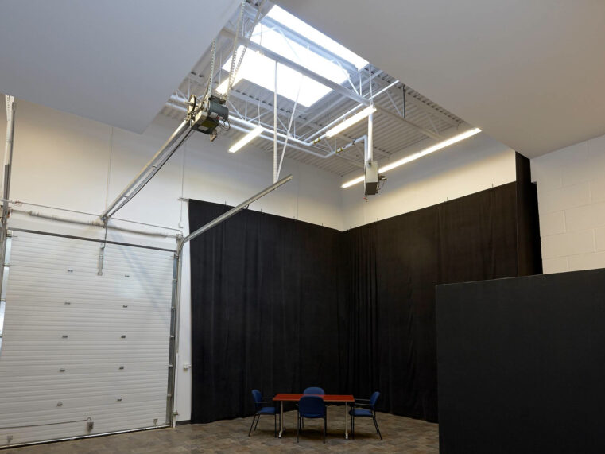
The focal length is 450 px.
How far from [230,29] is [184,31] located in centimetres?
377

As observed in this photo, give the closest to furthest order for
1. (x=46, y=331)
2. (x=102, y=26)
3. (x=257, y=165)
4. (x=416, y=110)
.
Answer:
1. (x=102, y=26)
2. (x=46, y=331)
3. (x=416, y=110)
4. (x=257, y=165)

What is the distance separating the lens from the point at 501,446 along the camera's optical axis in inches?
140

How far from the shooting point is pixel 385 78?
26.1ft

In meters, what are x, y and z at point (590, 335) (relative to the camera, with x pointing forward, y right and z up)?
(3.16, 2.02, -0.76)

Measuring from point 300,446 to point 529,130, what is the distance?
5715 mm

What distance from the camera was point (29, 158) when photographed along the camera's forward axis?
25.7ft

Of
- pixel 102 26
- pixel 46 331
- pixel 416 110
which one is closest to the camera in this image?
pixel 102 26

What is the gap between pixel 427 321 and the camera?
950 cm

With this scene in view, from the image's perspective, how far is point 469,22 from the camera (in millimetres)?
3585

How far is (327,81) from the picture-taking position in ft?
23.5

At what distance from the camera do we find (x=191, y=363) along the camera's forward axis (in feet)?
30.0

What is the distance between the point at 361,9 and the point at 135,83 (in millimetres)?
1883

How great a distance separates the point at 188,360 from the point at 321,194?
556 centimetres

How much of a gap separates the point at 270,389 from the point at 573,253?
7.06 meters

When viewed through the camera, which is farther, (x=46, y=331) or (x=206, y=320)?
(x=206, y=320)

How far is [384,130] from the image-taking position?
32.7 feet

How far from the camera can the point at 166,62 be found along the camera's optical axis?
3.36 m

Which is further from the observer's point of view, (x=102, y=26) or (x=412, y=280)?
(x=412, y=280)

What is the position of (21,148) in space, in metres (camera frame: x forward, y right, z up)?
(7.79, -4.91, 1.38)

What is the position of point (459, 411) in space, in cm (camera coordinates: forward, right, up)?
(391, 136, -160)

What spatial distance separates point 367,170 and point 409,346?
523 cm

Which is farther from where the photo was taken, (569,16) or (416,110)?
(416,110)
